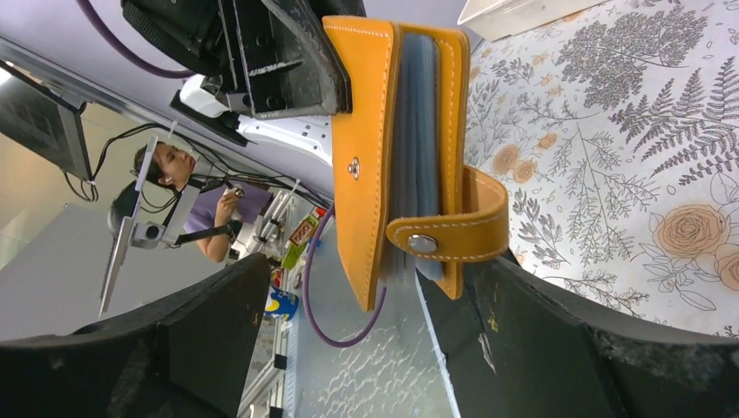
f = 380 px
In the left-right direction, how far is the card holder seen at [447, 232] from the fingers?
Right by 23 mm
